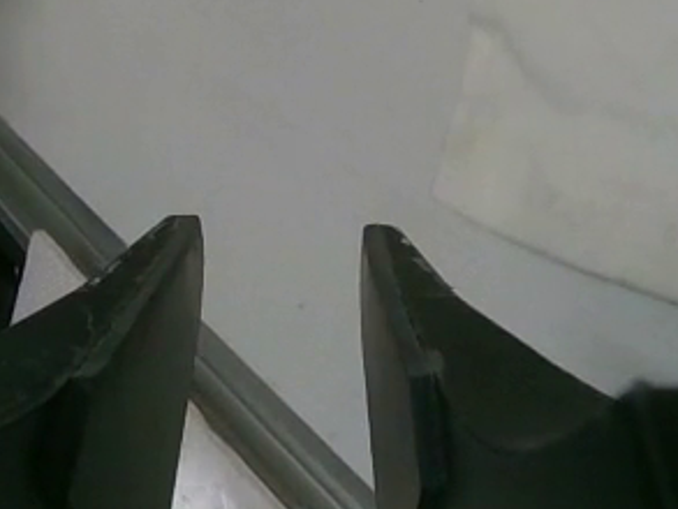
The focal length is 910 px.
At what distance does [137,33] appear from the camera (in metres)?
0.40

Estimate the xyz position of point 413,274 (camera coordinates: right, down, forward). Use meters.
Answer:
(0.009, 0.002, 0.118)

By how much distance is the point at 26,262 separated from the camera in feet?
1.59

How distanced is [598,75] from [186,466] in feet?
0.77

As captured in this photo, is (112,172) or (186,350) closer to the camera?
(186,350)

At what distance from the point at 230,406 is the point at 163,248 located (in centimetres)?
24.5

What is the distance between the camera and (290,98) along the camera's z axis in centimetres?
32.9

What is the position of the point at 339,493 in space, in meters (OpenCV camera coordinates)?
(0.000, 0.081, 0.323)

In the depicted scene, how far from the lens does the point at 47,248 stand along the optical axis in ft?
1.52

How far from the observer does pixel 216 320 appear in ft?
1.21

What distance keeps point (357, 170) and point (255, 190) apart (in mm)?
56

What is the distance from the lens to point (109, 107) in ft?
1.39

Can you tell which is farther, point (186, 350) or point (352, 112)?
point (352, 112)

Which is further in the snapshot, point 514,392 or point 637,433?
point 514,392

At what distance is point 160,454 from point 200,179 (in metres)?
0.26

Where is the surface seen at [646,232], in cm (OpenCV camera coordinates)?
(7.8, -0.6, 23.2)

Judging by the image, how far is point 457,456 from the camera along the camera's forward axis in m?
0.06

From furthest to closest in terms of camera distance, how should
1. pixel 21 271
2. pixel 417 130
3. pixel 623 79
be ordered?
1. pixel 21 271
2. pixel 417 130
3. pixel 623 79

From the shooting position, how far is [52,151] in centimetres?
46.9

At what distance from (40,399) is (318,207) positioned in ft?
0.81

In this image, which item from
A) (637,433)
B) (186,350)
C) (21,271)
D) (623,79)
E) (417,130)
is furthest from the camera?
(21,271)

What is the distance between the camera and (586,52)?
0.24 m
